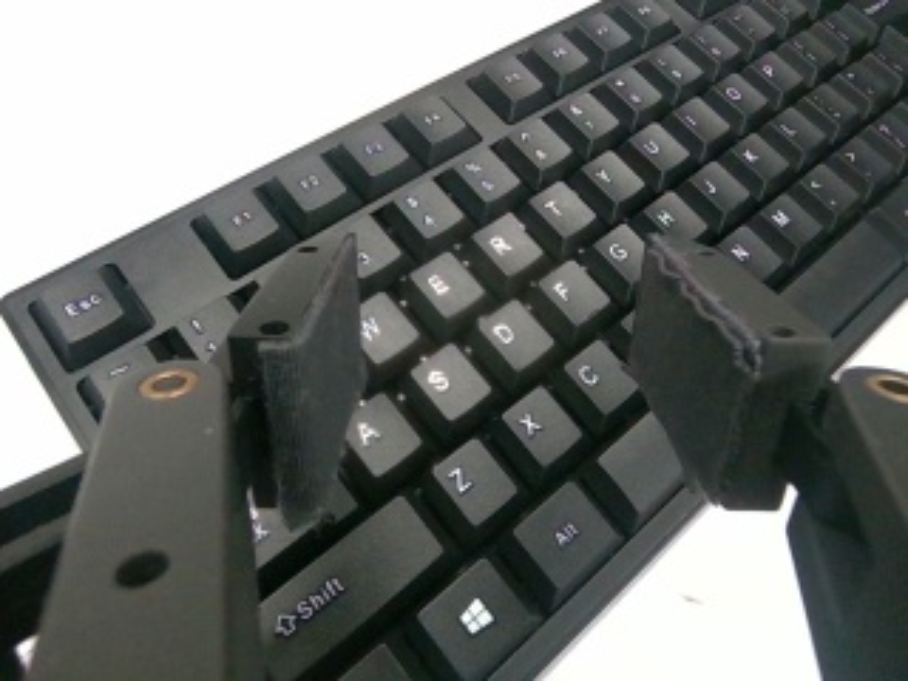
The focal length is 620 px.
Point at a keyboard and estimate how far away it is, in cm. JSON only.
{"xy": [747, 129], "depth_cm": 18.1}
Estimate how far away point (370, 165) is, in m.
0.152
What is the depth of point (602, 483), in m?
0.129
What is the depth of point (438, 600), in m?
0.114
